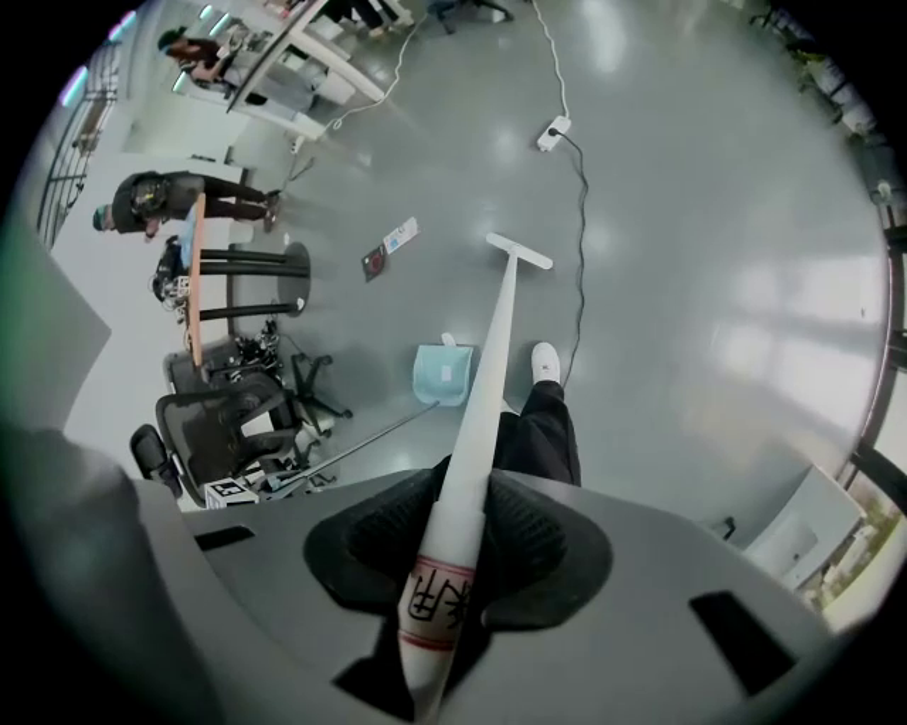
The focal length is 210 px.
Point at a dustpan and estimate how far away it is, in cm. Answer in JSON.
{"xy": [442, 368], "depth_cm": 96.0}
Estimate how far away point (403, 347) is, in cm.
107.1
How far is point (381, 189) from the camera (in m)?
0.938
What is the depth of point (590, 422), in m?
0.782
